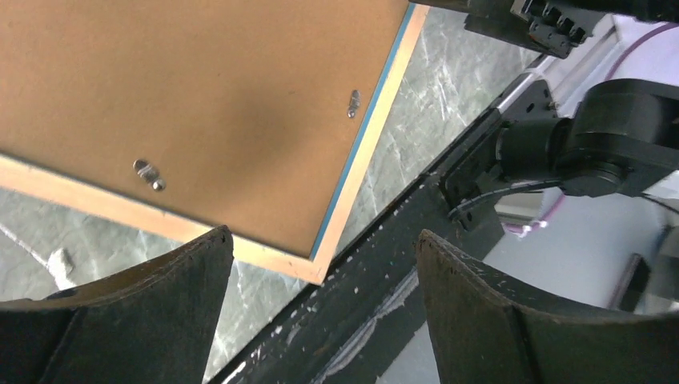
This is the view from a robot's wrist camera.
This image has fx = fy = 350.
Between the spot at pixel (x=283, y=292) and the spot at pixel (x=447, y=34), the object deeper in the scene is the spot at pixel (x=447, y=34).
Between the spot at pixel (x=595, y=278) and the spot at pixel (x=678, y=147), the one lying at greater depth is the spot at pixel (x=595, y=278).
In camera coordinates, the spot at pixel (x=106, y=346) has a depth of 68 millimetres.
